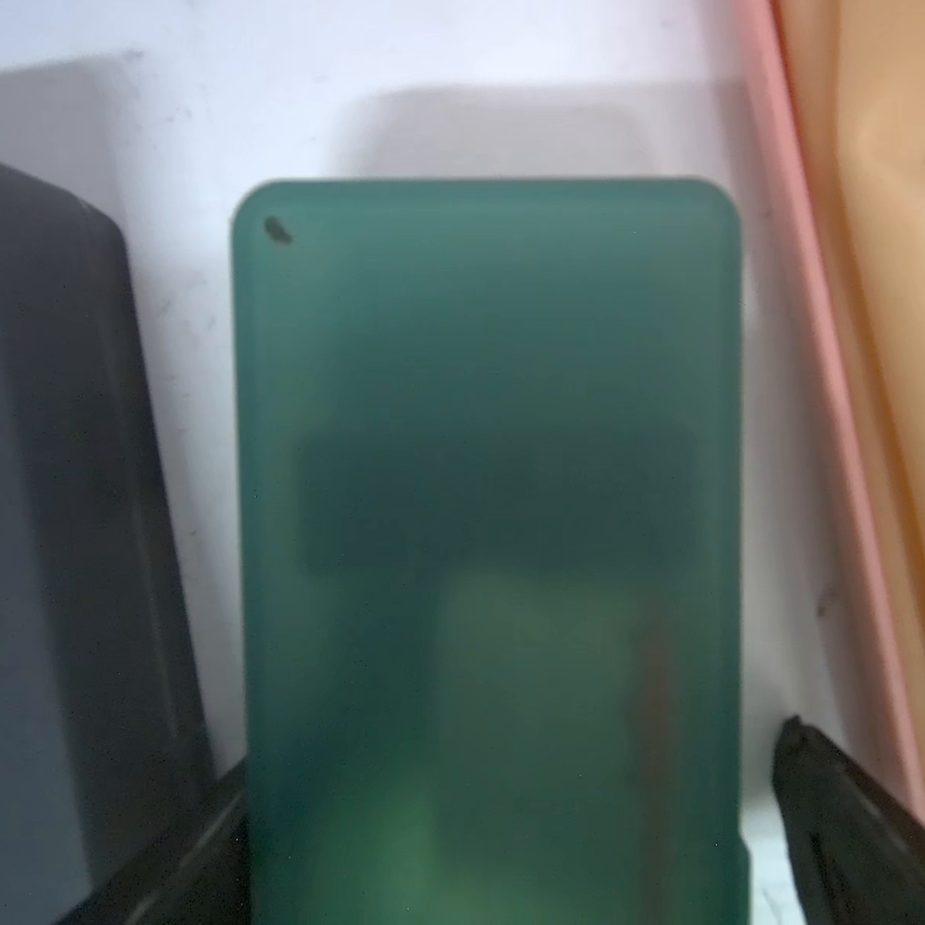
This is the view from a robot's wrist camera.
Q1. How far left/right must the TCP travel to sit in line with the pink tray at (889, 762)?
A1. right 6.3 centimeters

